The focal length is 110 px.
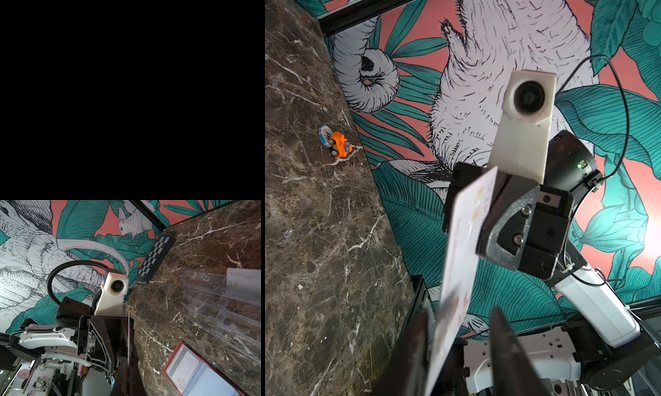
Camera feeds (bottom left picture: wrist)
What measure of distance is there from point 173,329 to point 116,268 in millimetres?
514

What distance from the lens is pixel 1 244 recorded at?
51.8cm

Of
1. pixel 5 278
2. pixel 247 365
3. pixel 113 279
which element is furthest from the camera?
pixel 5 278

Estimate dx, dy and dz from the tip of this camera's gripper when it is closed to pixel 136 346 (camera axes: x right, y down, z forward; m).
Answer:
(0.029, 0.154, 0.408)

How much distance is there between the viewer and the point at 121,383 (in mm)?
65

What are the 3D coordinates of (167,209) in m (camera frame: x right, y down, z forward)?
(0.194, -0.430, 0.589)

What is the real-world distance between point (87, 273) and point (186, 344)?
24.82 inches

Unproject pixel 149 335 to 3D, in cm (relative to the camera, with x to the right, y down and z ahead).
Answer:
(7.9, 14.5, 46.0)

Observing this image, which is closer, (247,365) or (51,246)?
(247,365)

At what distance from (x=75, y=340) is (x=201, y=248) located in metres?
0.504

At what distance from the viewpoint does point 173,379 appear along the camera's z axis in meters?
0.303

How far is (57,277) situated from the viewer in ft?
2.087

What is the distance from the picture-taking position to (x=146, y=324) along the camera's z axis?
0.502m

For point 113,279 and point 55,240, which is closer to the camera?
point 113,279

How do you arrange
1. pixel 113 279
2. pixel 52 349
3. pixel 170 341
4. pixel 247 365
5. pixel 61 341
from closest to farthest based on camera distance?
pixel 113 279 < pixel 247 365 < pixel 61 341 < pixel 170 341 < pixel 52 349

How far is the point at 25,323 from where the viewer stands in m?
0.343

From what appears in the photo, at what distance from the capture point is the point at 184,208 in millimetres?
533

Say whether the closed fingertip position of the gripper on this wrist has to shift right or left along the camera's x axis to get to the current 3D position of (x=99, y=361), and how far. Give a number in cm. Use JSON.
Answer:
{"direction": "left", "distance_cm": 4.1}

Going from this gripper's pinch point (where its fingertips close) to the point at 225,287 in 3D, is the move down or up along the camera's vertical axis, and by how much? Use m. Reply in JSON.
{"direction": "up", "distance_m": 0.071}

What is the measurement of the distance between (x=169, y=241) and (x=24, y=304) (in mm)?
871

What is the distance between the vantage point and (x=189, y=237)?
48.3cm

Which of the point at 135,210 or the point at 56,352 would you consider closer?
the point at 56,352

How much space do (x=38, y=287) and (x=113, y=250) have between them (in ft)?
1.602

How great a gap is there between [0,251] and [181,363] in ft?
2.961

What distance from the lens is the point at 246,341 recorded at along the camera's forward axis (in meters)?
0.227

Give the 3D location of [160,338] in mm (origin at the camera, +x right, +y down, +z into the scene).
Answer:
(110, 139, 408)

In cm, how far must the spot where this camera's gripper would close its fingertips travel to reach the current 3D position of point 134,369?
1.9
